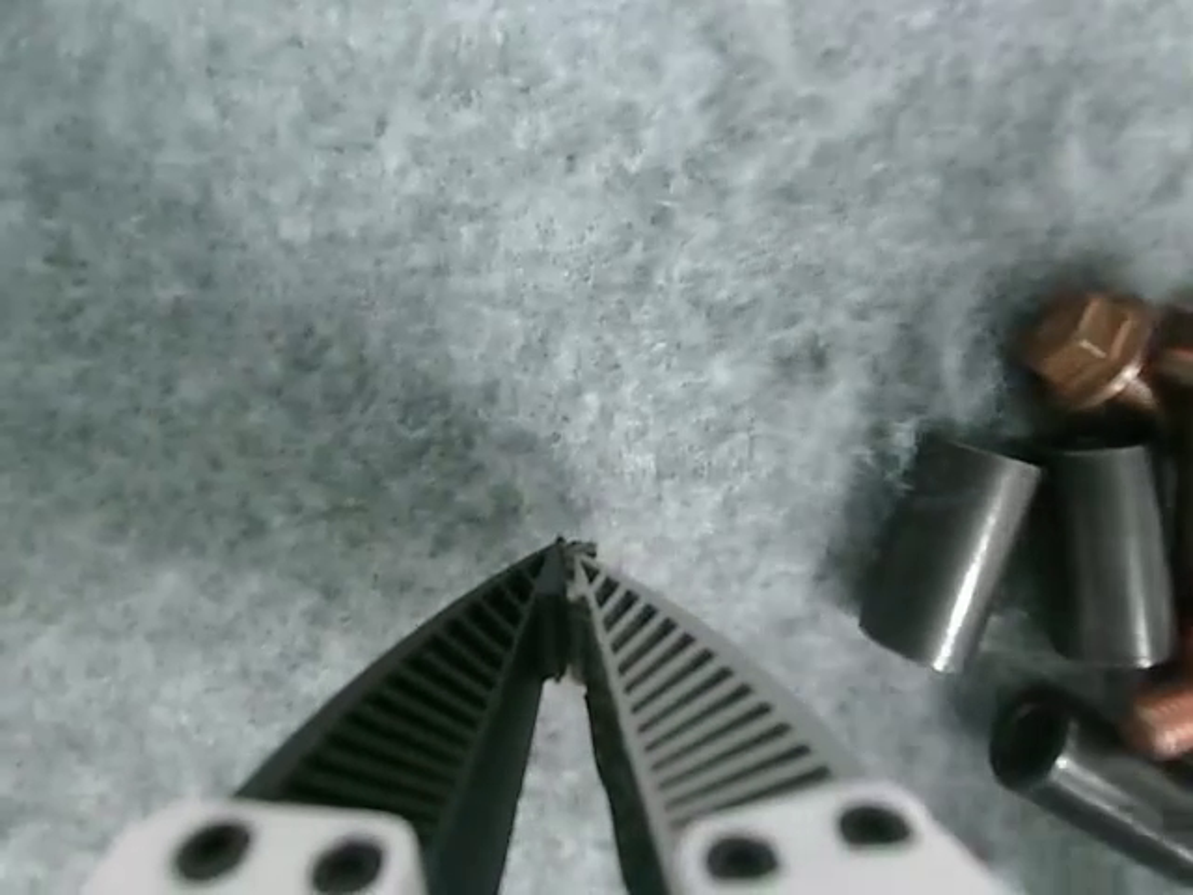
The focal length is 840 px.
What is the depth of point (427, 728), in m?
0.094
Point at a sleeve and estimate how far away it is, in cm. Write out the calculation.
Pixel: (946, 552)
Endpoints: (902, 653), (983, 450)
Apparent size = sqrt((983 - 902)**2 + (653 - 450)**2) = 219 px
Real size ~ 3.3 cm
Distance from the camera = focal length * real size / apparent size = 840 * 3.3 / 219 = 12.7 cm
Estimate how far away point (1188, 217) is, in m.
0.130
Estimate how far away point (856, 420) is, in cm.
13.4
